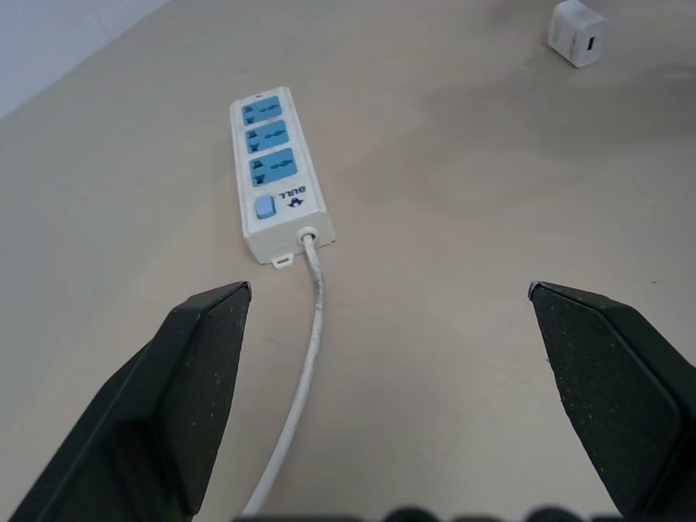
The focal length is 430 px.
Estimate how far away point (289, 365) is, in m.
0.247
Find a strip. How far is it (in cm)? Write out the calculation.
Pixel: (274, 174)
Edges: (237, 190), (313, 167)
Size in pixels = sqrt((313 - 237)^2 + (190 - 167)^2) = 79 px
Physical size ≈ 5.3 cm
Distance from the camera = focal length * physical size / size in pixels = 430 * 5.3 / 79 = 28.8 cm
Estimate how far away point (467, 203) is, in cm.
29.2
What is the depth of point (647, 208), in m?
0.260
